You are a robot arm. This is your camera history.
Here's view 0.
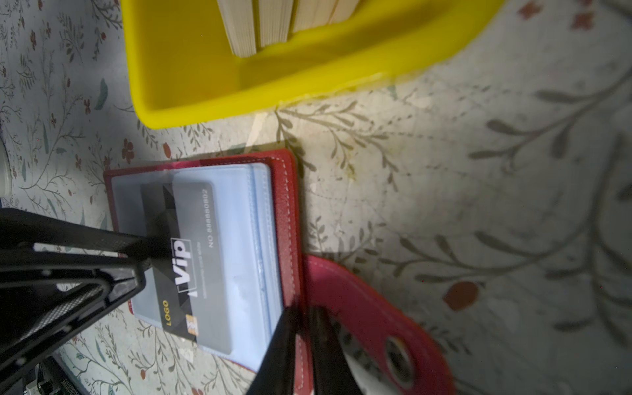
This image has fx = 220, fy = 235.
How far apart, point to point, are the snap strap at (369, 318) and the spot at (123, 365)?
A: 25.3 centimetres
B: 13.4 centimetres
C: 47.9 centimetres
A
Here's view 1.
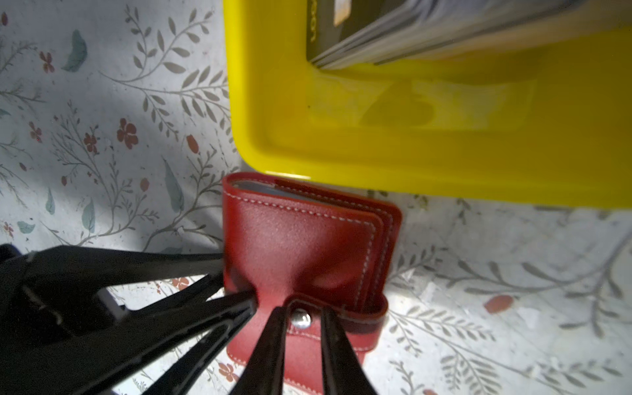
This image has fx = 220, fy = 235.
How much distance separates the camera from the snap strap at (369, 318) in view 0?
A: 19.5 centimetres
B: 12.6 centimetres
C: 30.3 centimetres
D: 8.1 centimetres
D
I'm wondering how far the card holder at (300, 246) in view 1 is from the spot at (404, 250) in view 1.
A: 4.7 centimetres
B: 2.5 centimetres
A
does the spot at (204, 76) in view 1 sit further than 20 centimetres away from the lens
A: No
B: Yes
A
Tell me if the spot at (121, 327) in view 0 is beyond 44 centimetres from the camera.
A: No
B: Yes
A
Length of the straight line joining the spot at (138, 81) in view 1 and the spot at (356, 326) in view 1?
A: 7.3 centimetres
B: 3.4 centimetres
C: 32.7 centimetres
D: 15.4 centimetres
D
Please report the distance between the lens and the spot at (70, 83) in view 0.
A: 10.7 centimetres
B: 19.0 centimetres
B
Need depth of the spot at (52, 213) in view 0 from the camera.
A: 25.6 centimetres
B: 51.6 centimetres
A
